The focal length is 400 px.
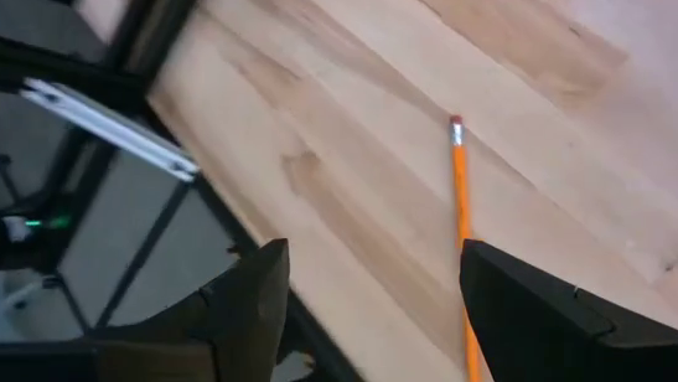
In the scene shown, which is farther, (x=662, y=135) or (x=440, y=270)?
(x=440, y=270)

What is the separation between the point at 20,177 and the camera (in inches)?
91.44

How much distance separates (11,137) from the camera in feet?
7.796

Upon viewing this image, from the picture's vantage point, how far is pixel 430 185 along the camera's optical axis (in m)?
0.279

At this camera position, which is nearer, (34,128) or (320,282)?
(320,282)

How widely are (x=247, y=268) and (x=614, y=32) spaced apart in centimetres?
24.9

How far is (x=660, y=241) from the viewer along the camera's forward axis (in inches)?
8.52

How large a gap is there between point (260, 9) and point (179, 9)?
3.77 inches

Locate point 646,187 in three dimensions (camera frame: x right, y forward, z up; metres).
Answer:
(0.170, 0.219, 0.002)

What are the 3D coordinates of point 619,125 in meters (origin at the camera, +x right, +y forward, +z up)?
(0.159, 0.225, 0.037)

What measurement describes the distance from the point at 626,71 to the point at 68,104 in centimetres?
42.2

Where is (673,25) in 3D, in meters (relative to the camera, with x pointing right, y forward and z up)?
(0.180, 0.212, 0.089)

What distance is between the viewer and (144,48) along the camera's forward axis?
408 mm

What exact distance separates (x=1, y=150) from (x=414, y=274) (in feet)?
9.897

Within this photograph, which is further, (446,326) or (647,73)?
(446,326)

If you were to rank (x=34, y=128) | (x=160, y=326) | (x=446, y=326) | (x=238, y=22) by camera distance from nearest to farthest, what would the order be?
1. (x=160, y=326)
2. (x=446, y=326)
3. (x=238, y=22)
4. (x=34, y=128)

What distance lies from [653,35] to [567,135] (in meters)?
0.067

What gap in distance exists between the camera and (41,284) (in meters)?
2.084

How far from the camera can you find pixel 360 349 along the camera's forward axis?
0.307 meters

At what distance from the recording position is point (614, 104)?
226 millimetres

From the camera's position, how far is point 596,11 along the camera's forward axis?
230 millimetres

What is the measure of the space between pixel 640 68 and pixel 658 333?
0.217 m

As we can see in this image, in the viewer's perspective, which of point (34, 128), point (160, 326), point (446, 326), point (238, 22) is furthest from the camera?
point (34, 128)
